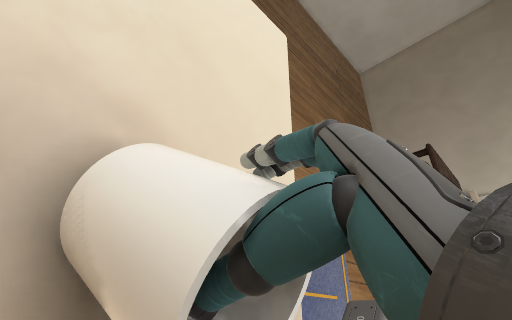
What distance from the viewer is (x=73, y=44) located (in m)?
0.191

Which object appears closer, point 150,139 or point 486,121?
point 150,139

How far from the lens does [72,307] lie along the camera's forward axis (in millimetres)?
142

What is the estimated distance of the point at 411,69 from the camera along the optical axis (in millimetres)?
3924

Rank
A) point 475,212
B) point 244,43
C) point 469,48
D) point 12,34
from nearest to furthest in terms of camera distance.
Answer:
point 475,212 → point 12,34 → point 244,43 → point 469,48

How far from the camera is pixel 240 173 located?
11.4 cm

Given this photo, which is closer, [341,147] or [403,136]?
[341,147]

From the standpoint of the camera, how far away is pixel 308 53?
315.7 cm

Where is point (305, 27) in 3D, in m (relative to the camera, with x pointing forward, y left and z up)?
(3.390, -0.605, 1.619)

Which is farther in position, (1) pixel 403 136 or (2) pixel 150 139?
(1) pixel 403 136

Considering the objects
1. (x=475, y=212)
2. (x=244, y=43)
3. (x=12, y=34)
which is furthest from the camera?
(x=244, y=43)

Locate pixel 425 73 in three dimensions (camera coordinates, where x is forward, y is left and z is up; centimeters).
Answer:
(375.1, -229.1, 116.9)

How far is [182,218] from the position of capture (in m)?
0.090

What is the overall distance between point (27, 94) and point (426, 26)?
187.50 inches

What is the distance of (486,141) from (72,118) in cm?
380.6

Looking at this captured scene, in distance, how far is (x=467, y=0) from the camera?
3.496 m

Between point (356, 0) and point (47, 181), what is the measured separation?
164.48 inches

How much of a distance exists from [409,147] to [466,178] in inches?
28.63

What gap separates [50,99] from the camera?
16.8 cm

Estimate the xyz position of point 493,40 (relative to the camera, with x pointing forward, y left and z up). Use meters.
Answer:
(3.300, -2.824, 1.421)

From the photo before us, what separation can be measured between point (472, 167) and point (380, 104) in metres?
1.498

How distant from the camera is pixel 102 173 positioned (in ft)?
0.415

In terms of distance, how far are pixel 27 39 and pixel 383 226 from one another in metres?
0.219
